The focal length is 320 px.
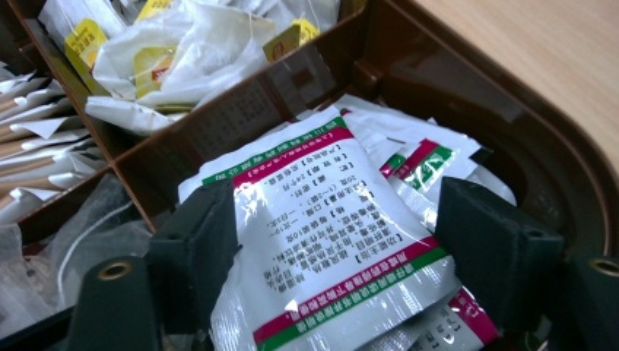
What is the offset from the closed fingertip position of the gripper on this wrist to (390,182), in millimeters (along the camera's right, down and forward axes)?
(21, -4, 3)

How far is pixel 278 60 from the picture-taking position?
0.126 m

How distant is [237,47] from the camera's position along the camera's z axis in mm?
140

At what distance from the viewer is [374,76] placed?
16.2 cm

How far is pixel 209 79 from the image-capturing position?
12.4 centimetres

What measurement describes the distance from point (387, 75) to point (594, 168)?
0.091m

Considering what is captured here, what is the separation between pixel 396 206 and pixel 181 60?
0.106 meters

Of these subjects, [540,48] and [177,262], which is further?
[540,48]

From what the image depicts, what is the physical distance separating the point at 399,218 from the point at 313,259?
0.099ft

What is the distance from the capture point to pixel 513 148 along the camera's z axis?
0.124m

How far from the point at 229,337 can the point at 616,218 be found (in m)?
0.118

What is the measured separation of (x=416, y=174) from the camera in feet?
0.383

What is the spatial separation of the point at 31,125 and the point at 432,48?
6.48 inches

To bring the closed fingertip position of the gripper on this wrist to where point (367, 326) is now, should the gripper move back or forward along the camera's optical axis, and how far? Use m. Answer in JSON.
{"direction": "back", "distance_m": 0.024}

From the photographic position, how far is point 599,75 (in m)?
0.190

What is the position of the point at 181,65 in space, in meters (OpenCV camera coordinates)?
(-0.054, -0.047, 0.134)

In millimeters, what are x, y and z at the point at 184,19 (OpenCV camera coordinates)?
(-52, -66, 133)

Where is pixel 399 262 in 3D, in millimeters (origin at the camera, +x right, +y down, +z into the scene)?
(27, 26, 95)

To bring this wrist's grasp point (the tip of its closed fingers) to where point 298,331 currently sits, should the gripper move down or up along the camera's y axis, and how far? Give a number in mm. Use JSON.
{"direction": "down", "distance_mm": 37}

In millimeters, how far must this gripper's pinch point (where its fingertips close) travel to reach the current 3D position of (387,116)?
52

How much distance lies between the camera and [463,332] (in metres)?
0.098

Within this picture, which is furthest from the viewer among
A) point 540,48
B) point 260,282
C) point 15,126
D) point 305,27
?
point 540,48

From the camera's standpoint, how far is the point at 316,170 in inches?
4.27

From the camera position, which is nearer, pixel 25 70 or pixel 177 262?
pixel 177 262

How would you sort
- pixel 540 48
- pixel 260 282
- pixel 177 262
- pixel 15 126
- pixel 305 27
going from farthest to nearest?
pixel 540 48 → pixel 305 27 → pixel 15 126 → pixel 260 282 → pixel 177 262

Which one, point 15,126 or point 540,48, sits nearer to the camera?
point 15,126
